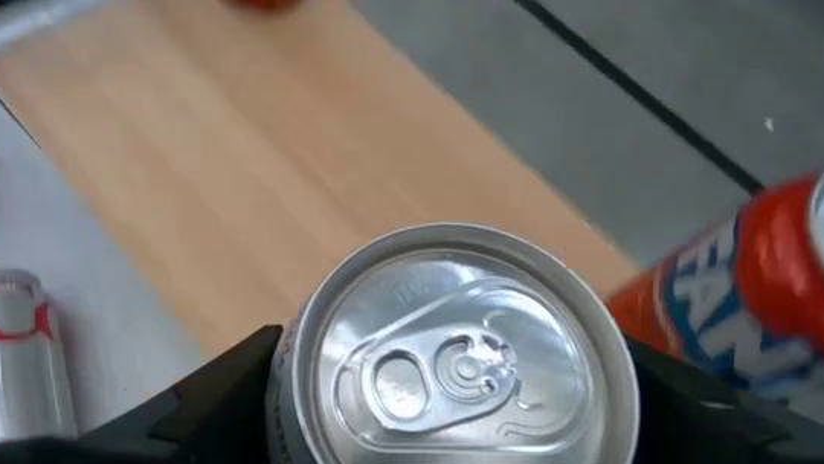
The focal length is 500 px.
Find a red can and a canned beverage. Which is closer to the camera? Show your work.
Red can: at (756, 304), depth: about 14.3 cm
Canned beverage: at (453, 397), depth: about 7.3 cm
Depths: 7.3 < 14.3
Closer: canned beverage
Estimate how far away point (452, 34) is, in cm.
162.3
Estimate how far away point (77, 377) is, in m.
0.350
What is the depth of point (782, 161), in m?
1.561
